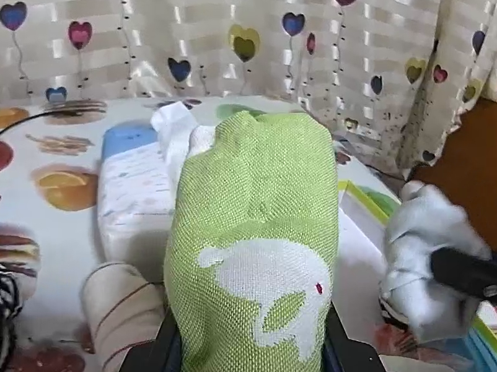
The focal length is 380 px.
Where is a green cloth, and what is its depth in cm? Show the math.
Location: (254, 237)
Edges: (168, 246), (335, 257)
Span in pixels = √((335 − 168)² + (257 − 246)²) = 167 px
Physical span ≈ 4.9 cm
Distance = focal length × physical span ÷ span in pixels = 380 × 4.9 ÷ 167 = 11.1 cm
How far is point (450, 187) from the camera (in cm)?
102.1
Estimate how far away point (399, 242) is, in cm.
18.9
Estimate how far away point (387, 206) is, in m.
0.430
